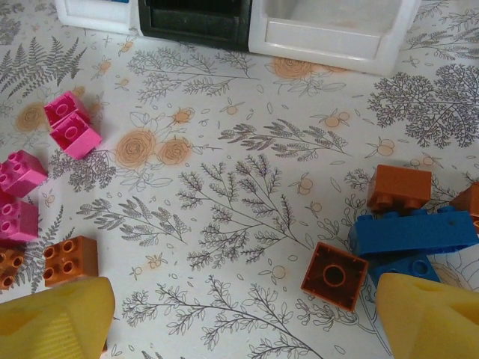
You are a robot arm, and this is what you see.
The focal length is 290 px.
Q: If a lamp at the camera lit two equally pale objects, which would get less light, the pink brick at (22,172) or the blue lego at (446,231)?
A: the pink brick
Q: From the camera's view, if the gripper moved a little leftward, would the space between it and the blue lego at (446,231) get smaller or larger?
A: larger
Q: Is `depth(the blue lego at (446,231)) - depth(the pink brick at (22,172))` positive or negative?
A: negative
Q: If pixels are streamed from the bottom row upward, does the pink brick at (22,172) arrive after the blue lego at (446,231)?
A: yes
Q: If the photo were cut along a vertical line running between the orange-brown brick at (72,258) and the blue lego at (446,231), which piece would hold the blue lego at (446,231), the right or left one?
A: right
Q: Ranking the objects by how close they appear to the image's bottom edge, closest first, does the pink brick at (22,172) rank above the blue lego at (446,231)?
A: no
